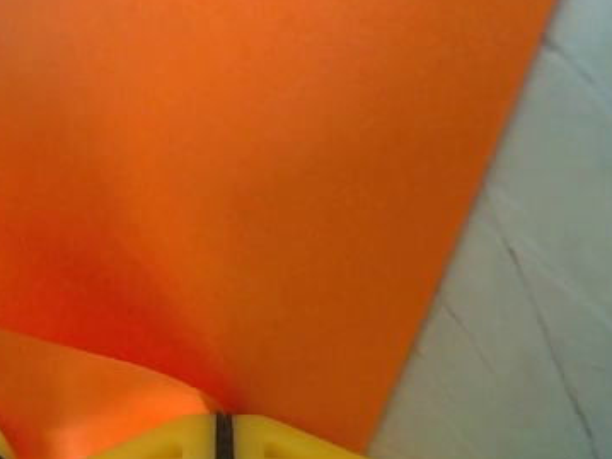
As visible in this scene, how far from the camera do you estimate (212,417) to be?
3.47 inches

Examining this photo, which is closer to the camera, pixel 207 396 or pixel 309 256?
pixel 309 256

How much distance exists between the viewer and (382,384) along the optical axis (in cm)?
8.2

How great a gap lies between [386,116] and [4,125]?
0.209 ft

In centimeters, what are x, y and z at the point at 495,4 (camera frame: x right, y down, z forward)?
(1.6, -1.9, 5.8)

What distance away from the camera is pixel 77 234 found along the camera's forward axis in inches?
3.99

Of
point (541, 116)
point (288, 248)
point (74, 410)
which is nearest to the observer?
point (541, 116)

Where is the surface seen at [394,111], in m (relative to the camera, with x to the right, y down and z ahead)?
(0.008, -0.011, 0.066)

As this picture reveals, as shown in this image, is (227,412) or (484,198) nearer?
(484,198)

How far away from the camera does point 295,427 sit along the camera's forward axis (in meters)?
0.092

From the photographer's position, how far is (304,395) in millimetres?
89

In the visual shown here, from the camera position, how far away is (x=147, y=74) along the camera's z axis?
0.262 feet

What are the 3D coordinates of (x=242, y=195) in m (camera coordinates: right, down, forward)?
(-0.008, -0.004, 0.080)

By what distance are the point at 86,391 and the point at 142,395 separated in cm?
1.1

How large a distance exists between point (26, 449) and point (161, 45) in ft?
0.225

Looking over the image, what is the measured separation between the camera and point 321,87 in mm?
69

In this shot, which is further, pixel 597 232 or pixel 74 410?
pixel 74 410

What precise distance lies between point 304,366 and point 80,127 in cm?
4.4

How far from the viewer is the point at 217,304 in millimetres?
90

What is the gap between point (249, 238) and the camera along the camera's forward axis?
8.3 cm

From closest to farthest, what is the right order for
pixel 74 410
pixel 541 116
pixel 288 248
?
pixel 541 116, pixel 288 248, pixel 74 410

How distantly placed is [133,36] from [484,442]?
0.204ft
